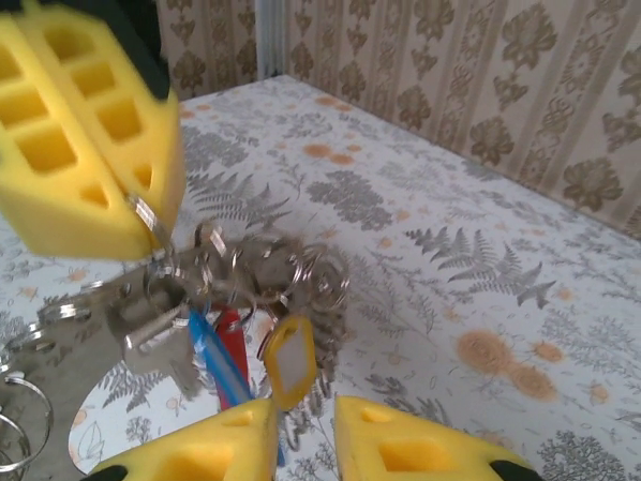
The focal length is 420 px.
- If the camera pans left, does the blue tag near (218, 362) leave the frame earlier or later than whatever is at the centre right now? Format: JSON
- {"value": "later"}
- If x were measured leftward from the right edge, which of the keys near (153, 337) and the image centre would have the higher x, the centre or the object? Format: JSON
- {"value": "the object"}
